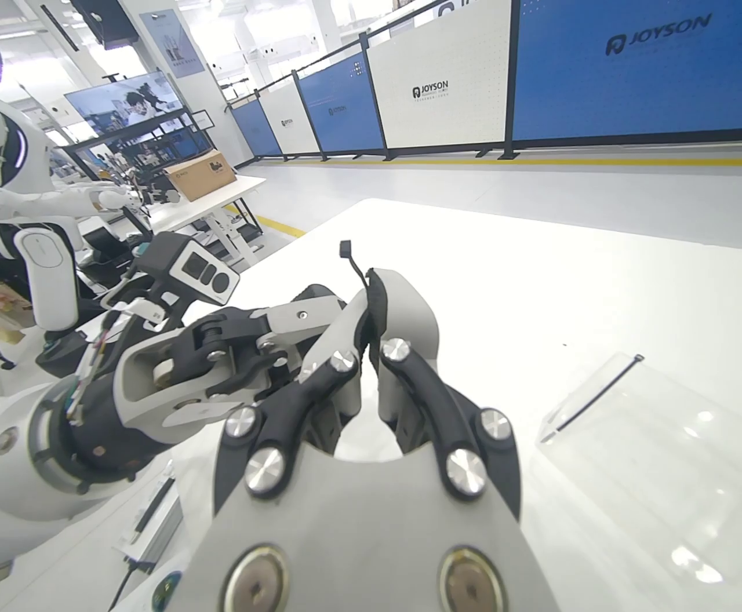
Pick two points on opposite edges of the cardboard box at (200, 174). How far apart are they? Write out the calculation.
Physical size ~ 29.1 cm
Edges: (175, 186), (226, 162)
Size in the image = sqrt((226 - 175)**2 + (186 - 162)**2) = 56 px
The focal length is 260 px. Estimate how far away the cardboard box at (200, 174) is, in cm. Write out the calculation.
Distance = focal length * physical size / size in the image = 260 * 29.1 / 56 = 135.1 cm
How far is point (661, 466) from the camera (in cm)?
18.2
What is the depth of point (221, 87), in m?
3.833
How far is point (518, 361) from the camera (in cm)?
26.7
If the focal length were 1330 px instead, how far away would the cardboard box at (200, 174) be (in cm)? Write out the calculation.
Distance = focal length * physical size / size in the image = 1330 * 29.1 / 56 = 691.1 cm
